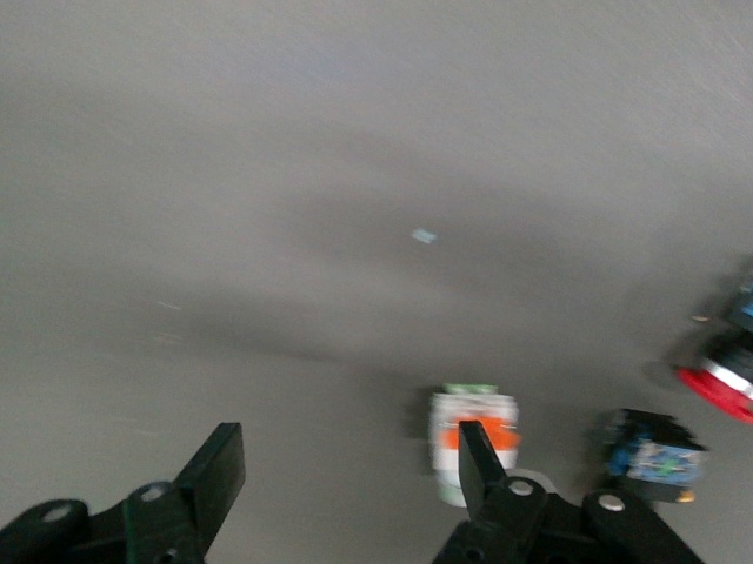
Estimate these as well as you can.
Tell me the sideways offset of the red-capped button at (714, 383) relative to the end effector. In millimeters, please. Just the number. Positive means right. 180
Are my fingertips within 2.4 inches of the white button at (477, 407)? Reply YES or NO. NO
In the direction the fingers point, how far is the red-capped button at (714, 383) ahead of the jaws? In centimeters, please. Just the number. 6.6
